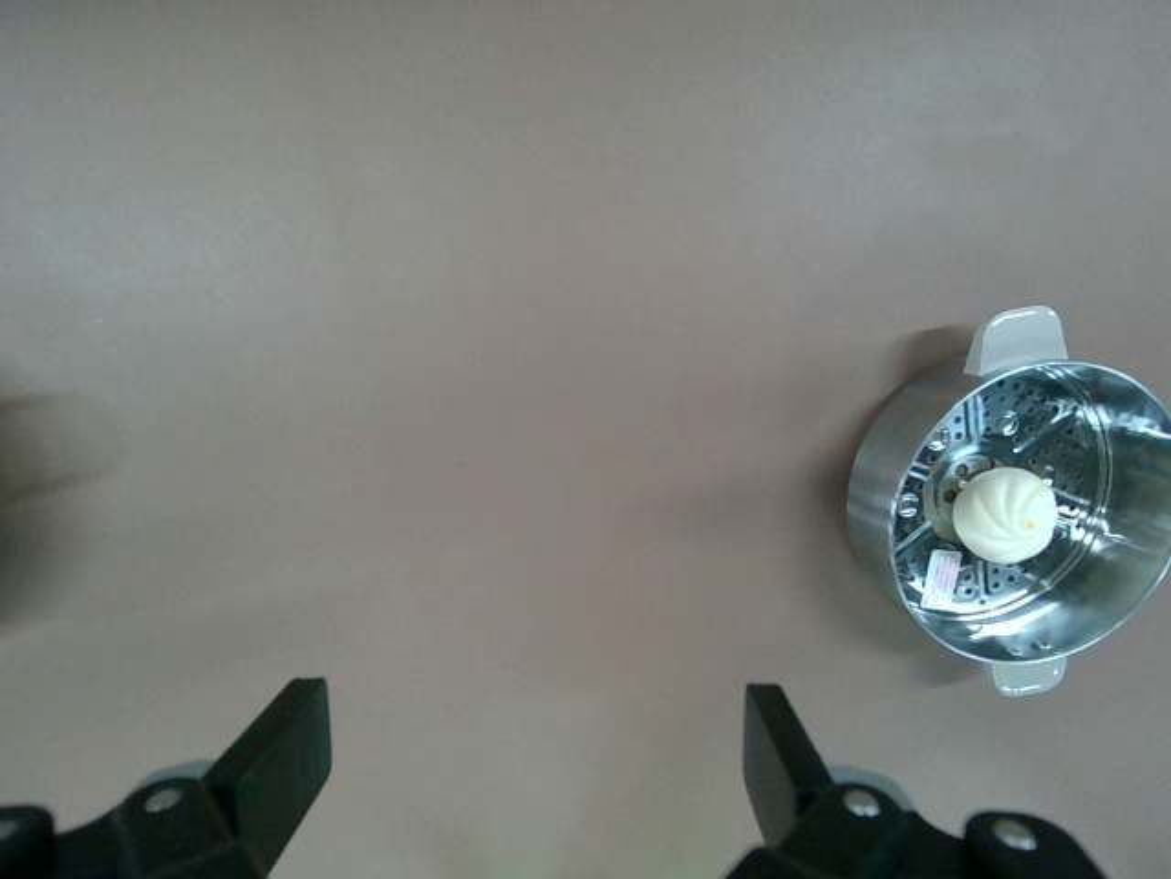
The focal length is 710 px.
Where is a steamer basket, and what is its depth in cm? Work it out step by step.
Position in the image: (1076, 596)
Endpoints: (913, 614), (1129, 380)
Apparent size = √((1129 − 913)² + (614 − 380)²) = 318 px
Actual size ≈ 25.0 cm
Distance from the camera = focal length × actual size / apparent size = 710 × 25.0 / 318 = 55.8 cm
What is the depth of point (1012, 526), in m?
0.565
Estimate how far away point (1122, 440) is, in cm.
57.3
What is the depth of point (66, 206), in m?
0.498
